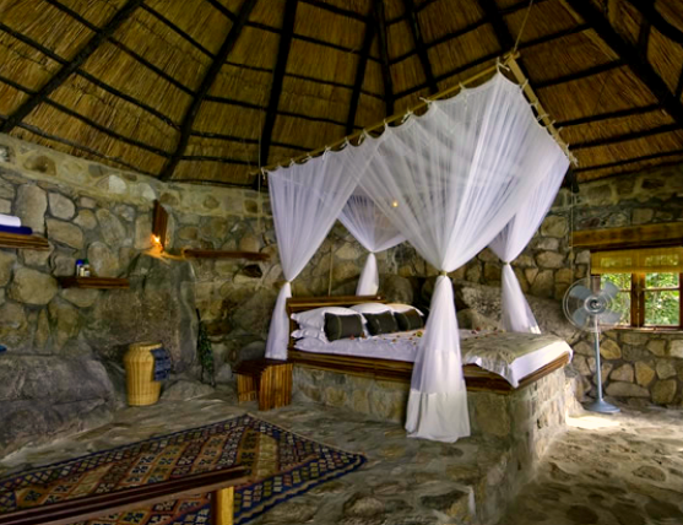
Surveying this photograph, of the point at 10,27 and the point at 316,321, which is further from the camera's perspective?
the point at 316,321

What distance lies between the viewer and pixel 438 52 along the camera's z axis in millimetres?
4404

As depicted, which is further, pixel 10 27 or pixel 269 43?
pixel 269 43

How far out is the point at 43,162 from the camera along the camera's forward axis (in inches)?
156

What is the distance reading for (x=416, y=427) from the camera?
3.29m

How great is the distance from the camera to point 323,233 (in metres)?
4.36

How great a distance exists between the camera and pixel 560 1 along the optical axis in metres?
3.61

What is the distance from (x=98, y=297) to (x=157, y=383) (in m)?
1.11

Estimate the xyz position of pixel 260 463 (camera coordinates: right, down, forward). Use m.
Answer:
(-0.57, 1.39, 2.77)

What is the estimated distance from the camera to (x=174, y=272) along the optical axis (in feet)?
15.5

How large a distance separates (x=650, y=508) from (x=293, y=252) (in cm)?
360

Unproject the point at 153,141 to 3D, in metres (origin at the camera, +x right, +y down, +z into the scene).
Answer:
(-2.14, -1.37, 4.62)

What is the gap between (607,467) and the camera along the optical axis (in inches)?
134

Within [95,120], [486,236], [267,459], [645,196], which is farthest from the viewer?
[645,196]

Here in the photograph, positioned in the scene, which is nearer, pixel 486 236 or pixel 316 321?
pixel 486 236

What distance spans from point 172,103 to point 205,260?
188 centimetres

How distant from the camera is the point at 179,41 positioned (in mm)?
3878

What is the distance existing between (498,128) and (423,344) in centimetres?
173

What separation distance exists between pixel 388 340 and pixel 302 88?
9.82 ft

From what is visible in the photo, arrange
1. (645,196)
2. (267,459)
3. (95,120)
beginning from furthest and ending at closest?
(645,196)
(95,120)
(267,459)

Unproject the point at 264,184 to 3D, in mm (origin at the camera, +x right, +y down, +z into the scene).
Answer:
(-1118, -1109, 5864)

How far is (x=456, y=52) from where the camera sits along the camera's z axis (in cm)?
435

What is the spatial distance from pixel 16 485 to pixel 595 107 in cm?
609
